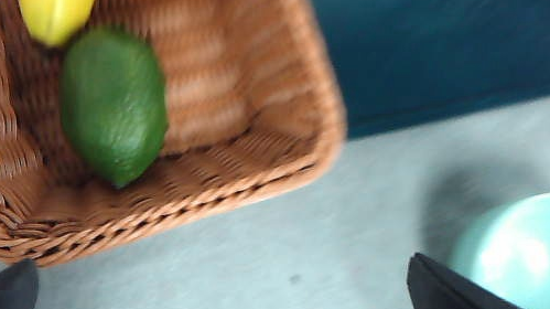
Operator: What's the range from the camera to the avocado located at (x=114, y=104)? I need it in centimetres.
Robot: 25 cm
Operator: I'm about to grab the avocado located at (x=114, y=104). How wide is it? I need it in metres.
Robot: 0.05 m
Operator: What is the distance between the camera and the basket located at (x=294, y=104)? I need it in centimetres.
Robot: 28 cm
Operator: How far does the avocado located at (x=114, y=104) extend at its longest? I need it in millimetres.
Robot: 85 mm
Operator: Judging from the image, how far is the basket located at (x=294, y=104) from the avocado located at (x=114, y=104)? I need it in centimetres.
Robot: 10 cm
